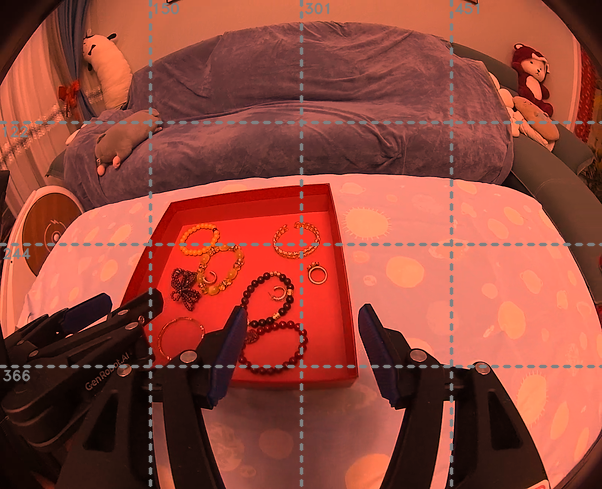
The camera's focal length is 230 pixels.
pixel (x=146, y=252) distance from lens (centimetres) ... 25.0
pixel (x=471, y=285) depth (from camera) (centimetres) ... 22.9
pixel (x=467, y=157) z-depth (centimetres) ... 69.9
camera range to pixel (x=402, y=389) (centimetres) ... 6.4
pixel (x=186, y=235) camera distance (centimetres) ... 32.1
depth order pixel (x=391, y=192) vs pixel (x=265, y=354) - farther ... pixel (x=391, y=192)
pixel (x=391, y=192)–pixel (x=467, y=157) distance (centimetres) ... 67.7
